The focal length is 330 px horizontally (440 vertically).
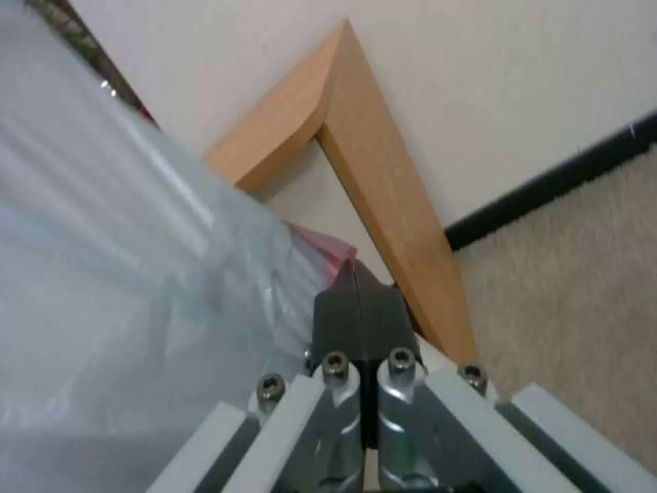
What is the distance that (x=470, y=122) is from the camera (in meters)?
0.647

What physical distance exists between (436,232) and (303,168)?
15.13 inches

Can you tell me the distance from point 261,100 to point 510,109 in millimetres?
471

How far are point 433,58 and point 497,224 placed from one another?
31.0cm

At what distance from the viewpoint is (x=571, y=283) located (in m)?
0.573

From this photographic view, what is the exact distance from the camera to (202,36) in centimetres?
61.5

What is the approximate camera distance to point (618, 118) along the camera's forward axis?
62.0 cm

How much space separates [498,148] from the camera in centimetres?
66.6

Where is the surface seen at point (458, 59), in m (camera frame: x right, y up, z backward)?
(0.230, 0.252, -0.596)

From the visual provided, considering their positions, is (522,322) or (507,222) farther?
(507,222)

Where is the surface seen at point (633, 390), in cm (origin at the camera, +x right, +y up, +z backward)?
(40.4, -14.3, -44.2)

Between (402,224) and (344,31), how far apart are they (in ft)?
0.815

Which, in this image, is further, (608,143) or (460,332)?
(608,143)

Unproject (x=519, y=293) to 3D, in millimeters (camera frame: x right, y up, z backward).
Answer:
(354, -64, -619)

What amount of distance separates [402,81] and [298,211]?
1.260ft

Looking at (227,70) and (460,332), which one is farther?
(227,70)

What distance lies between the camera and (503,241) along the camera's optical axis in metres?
0.711

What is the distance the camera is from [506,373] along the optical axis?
21.54 inches

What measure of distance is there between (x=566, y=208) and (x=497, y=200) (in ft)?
0.410

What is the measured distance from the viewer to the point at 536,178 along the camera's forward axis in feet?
2.258

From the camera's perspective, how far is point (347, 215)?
1.101ft
